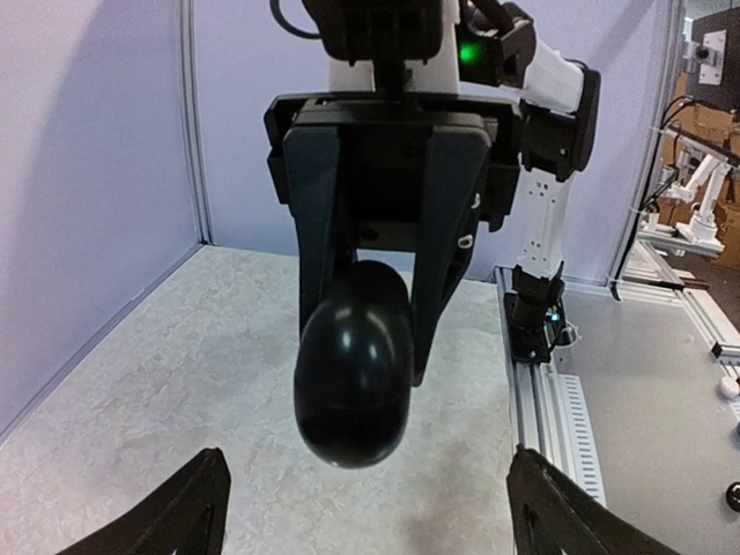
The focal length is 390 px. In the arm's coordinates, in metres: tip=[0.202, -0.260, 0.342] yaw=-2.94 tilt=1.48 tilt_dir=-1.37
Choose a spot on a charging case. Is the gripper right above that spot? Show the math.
Charging case: at (356, 364)
Going straight down, the gripper lands at: (368, 475)
Offset right in the picture ~ -0.004 m
Offset up in the picture ~ 0.000 m
Picture right, in the arm's axes = (cos(yaw), sin(yaw)) = (cos(-2.94), sin(-2.94)) = (-0.980, -0.200)
Picture up, in the arm's axes = (-sin(yaw), cos(yaw)) = (0.200, -0.980)
Move = offset right * picture right + offset up * picture up = -0.004 * (-0.980, -0.200) + 0.000 * (0.200, -0.980) = (0.004, 0.001) m
Goal = tip + move = (0.202, -0.260) + (0.004, 0.001) = (0.206, -0.259) m
Length of the move = sqrt(0.004**2 + 0.001**2) = 0.004 m
Lined up (within 0.02 m)? 0.004 < 0.02, so yes
